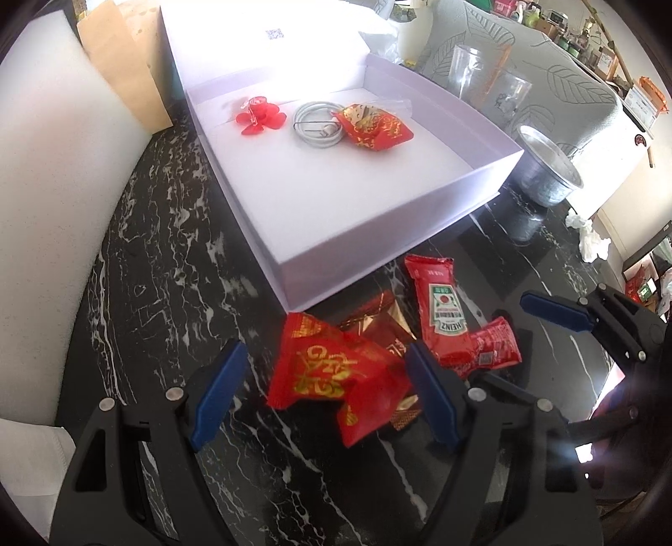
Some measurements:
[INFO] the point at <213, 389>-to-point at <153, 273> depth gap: 78 millimetres
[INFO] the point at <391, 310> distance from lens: 137 millimetres
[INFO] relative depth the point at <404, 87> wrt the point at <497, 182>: 51 millimetres
